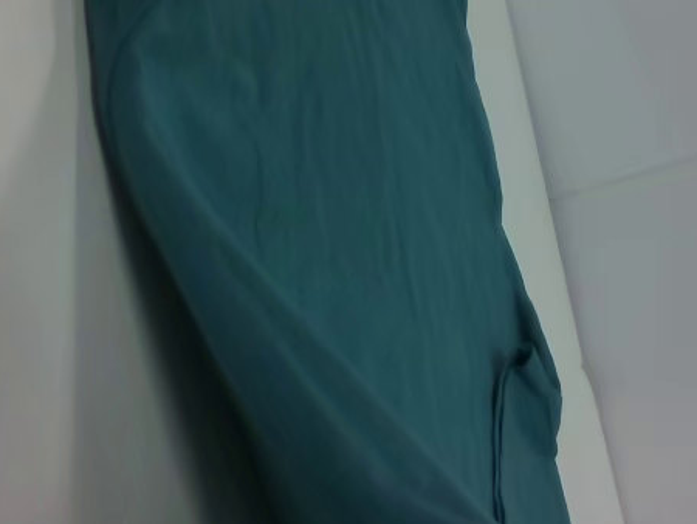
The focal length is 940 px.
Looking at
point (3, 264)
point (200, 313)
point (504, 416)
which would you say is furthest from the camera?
point (504, 416)

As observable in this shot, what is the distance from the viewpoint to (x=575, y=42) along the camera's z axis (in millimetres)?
1083

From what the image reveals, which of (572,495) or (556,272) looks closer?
(572,495)

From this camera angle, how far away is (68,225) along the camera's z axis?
0.228 metres

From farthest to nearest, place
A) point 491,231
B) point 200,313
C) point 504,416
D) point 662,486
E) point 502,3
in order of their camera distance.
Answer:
point 502,3 > point 662,486 > point 491,231 > point 504,416 > point 200,313

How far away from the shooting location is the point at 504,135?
0.881 meters

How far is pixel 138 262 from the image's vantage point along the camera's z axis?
0.829 feet

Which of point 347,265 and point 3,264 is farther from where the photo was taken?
point 347,265

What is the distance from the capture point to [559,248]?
3.283ft

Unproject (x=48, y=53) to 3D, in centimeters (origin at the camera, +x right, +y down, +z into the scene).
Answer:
(-7.8, -5.4, 24.0)

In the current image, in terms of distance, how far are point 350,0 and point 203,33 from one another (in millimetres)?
205

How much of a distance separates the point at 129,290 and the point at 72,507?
0.201ft

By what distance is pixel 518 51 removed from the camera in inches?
43.79

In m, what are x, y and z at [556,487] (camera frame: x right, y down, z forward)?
(0.128, 0.139, 0.599)

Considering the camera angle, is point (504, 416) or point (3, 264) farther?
point (504, 416)

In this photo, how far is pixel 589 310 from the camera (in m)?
0.962

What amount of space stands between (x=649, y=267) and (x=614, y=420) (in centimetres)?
15.7

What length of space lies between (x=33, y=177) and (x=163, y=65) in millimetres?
77

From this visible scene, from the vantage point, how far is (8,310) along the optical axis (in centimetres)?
20.1

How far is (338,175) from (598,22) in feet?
2.496

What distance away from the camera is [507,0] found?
1.141 metres

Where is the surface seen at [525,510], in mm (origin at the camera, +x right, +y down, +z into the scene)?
(97, 136, 532)

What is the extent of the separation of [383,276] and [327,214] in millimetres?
57
